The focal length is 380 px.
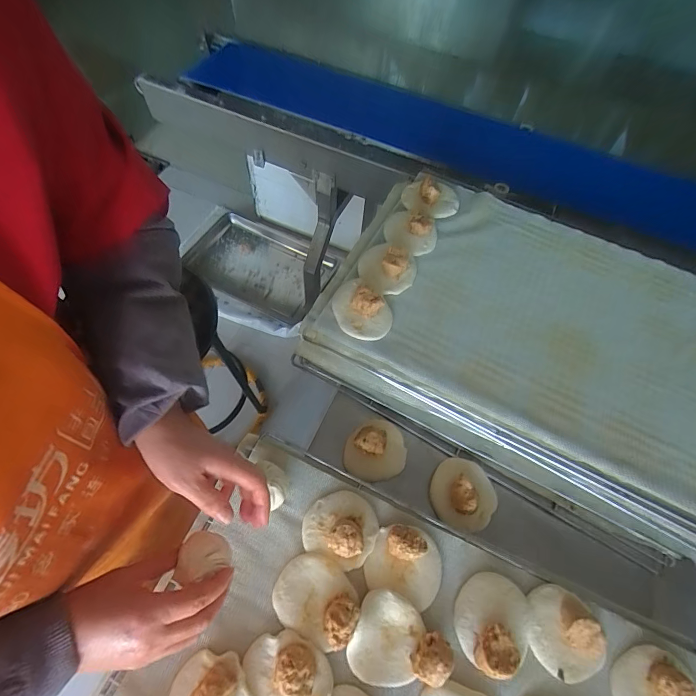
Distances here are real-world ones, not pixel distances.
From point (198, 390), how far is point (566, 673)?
0.49 m

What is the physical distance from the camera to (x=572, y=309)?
579 mm

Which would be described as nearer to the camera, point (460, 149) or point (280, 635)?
point (280, 635)

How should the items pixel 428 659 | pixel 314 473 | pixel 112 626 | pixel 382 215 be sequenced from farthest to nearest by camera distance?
pixel 382 215, pixel 314 473, pixel 428 659, pixel 112 626

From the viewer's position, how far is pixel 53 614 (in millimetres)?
302

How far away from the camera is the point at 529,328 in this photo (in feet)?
1.86

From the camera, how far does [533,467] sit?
53.3 centimetres

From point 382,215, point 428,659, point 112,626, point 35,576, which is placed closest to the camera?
point 35,576

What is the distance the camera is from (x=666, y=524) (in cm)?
46.2

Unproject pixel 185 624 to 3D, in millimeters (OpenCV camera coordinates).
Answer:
(-143, 244, 338)

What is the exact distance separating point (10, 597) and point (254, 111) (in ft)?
3.19

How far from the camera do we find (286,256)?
173.6 cm

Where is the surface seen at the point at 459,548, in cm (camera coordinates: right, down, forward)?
(13.6, 24.4, 46.9)

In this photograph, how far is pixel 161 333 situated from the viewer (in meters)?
0.35

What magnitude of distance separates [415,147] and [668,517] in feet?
3.02

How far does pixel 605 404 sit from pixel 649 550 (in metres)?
0.21

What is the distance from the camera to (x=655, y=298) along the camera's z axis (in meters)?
0.60

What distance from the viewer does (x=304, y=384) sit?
1.54m

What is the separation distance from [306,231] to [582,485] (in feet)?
5.15

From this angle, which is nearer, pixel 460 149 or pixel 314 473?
pixel 314 473

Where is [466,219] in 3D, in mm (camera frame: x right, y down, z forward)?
(201, -219, 653)

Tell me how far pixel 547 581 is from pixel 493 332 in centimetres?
32.1

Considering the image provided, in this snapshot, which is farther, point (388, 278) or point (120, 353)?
point (388, 278)
